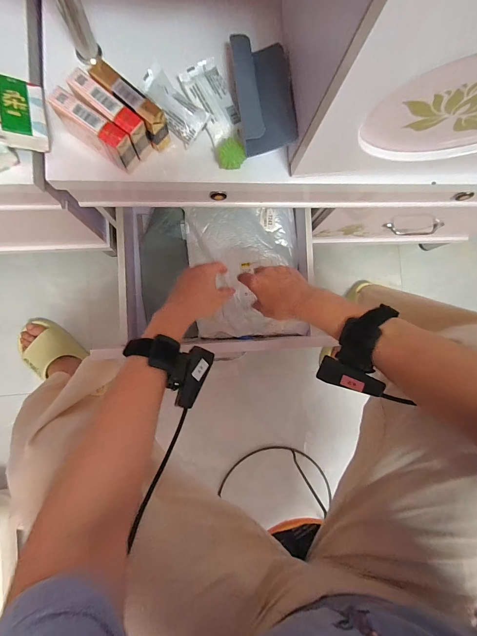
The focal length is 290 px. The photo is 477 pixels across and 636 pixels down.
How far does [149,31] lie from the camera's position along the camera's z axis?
37.4cm

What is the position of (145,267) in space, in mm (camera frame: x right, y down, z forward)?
(-182, -98, 567)

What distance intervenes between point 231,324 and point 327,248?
378 mm

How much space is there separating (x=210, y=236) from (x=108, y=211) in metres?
0.182

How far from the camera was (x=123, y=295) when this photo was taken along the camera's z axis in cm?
50.5

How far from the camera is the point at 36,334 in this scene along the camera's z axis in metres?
0.658

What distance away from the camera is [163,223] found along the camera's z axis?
1.847 feet

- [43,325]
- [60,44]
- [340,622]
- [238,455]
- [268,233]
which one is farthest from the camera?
[238,455]

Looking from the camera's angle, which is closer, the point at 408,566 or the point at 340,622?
the point at 340,622

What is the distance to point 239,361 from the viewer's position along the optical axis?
736mm

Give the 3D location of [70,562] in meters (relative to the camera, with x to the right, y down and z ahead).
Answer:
(-0.109, 0.158, 0.189)

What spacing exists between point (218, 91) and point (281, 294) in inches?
10.12

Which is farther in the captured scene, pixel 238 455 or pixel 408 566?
pixel 238 455

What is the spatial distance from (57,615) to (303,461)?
67.1 centimetres

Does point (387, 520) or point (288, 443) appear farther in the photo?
point (288, 443)

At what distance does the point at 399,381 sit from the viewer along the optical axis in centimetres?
29.7

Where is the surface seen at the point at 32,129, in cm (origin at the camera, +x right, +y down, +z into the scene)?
(-22.5, -20.5, 31.8)

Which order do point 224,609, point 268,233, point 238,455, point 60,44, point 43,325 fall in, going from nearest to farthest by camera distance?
point 224,609 → point 60,44 → point 268,233 → point 43,325 → point 238,455

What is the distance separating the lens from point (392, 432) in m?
0.365

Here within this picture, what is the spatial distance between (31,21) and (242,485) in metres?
0.917

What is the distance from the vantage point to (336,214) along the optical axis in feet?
2.395

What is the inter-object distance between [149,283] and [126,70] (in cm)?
32.3

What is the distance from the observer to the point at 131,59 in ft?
1.222
